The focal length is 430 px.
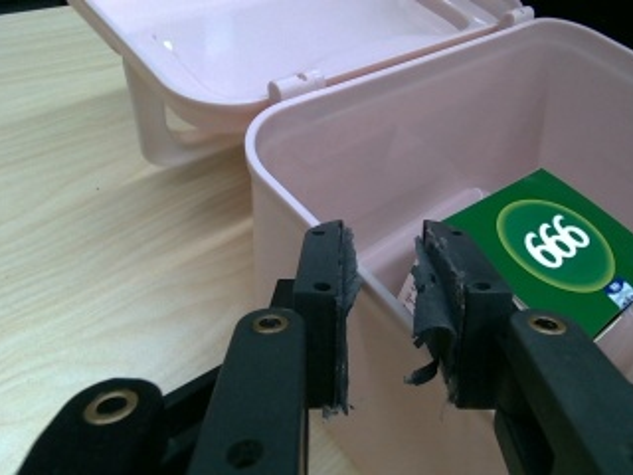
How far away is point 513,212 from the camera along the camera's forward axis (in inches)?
7.63

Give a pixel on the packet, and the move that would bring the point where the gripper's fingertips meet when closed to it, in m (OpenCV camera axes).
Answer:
(552, 254), offset (0.085, 0.000, 0.067)

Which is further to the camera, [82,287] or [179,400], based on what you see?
[82,287]

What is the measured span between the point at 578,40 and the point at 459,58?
0.089 metres

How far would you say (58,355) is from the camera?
0.700ft

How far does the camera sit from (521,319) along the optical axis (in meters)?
0.069

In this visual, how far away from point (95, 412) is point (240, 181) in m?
0.251

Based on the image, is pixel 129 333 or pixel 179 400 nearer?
pixel 179 400

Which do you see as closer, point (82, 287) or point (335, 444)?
point (335, 444)

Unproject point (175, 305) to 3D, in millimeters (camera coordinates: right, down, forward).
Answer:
(-75, 37, 235)

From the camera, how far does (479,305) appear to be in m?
0.073

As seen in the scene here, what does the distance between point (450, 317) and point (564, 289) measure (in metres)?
0.117

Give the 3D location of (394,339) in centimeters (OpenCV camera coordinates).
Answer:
(1.7, 2.2, 9.2)

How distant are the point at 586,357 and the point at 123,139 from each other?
322mm

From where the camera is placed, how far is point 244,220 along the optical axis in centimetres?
27.8

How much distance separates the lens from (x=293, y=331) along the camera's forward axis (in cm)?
6.8

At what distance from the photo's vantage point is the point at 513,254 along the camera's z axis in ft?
0.584

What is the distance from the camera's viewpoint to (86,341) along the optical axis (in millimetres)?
219
